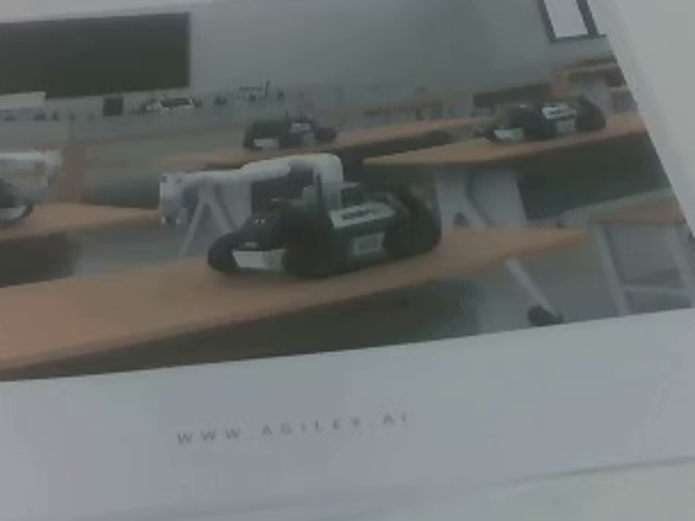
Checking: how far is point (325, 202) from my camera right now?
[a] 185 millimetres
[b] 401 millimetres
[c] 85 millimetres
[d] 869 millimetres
[b]

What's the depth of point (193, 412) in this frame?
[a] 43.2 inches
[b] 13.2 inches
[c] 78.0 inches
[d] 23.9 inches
[b]

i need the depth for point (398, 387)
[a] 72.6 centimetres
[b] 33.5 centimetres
[b]

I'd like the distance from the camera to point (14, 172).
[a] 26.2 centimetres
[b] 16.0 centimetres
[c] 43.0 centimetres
[c]

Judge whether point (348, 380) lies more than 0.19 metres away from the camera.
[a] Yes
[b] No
[a]

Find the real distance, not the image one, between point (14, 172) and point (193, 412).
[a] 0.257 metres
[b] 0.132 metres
[b]

